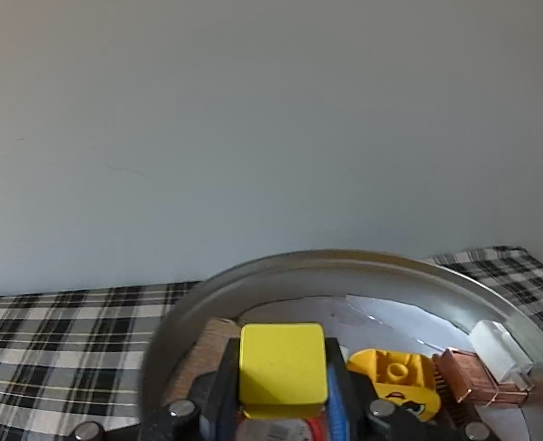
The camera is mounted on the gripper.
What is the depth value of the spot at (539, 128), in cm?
37.5 cm
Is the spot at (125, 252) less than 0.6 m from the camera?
Yes
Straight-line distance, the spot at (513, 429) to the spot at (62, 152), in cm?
46.8 cm
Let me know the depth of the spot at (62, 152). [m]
0.280 m
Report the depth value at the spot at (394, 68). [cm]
31.2 cm
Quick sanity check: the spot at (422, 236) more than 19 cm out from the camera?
Yes
